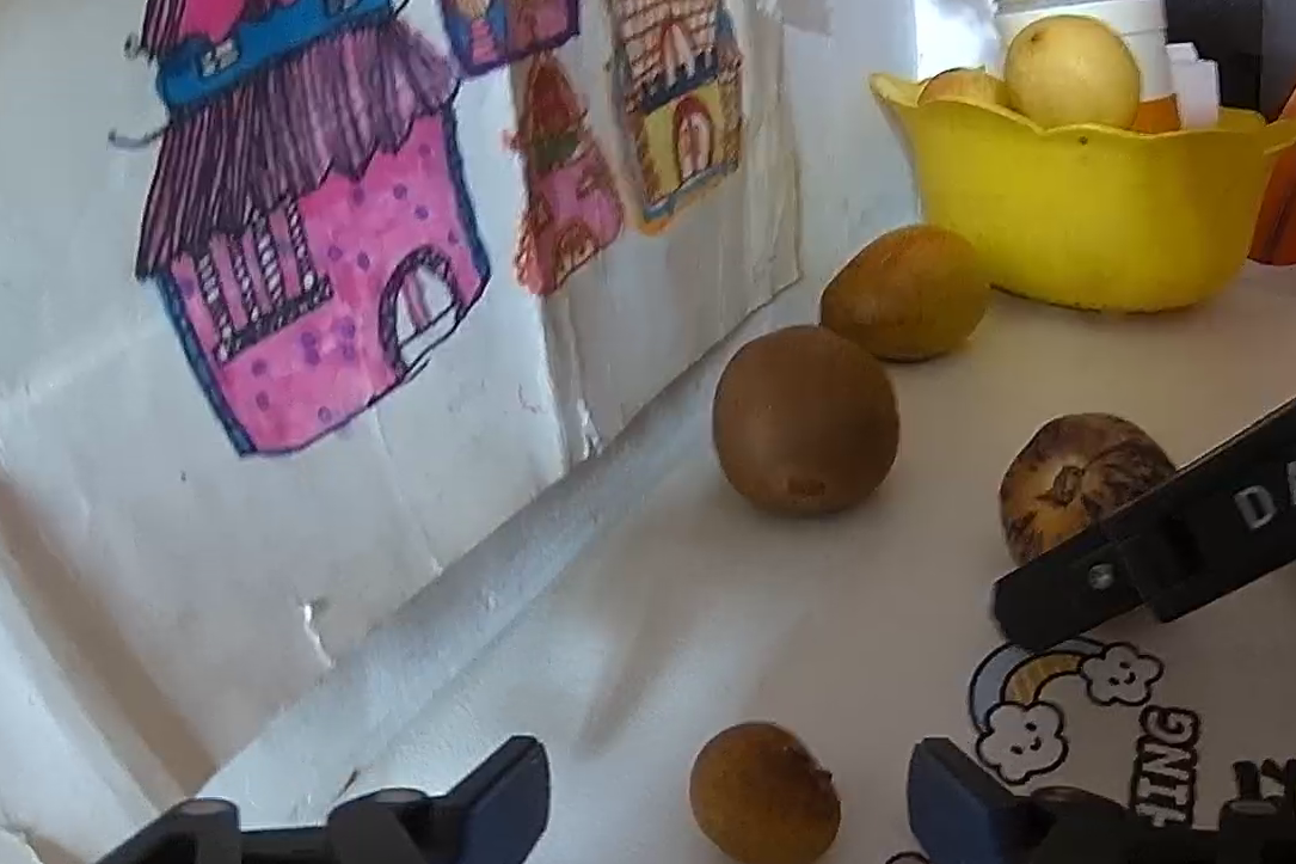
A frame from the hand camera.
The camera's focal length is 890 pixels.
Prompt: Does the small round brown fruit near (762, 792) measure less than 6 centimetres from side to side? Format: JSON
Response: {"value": true}

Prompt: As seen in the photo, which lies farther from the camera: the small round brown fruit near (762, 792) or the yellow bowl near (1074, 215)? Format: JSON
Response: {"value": "yellow bowl"}

